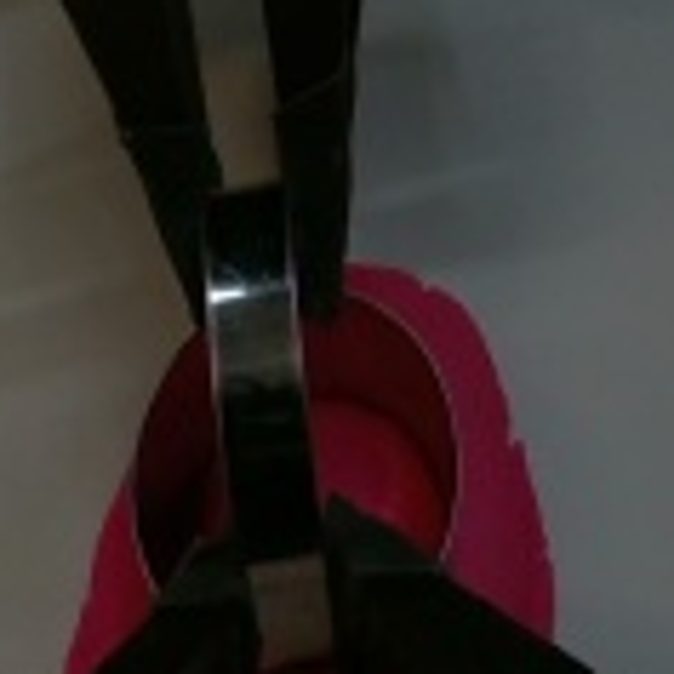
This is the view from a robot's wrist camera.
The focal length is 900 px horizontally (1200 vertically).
Going by depth from the camera, is the surface at [654, 579] the nearer one relative to the surface at [77, 328]? Reply YES or NO.
YES.

Is the surface at [636, 636] farther from the camera than the surface at [94, 277]? Reply YES or NO.
NO.

Depth reading at the surface at [528, 248]?
The depth is 22.7 cm.

Which is closer: the surface at [77, 151], the surface at [636, 288]?
The surface at [636, 288] is closer to the camera.

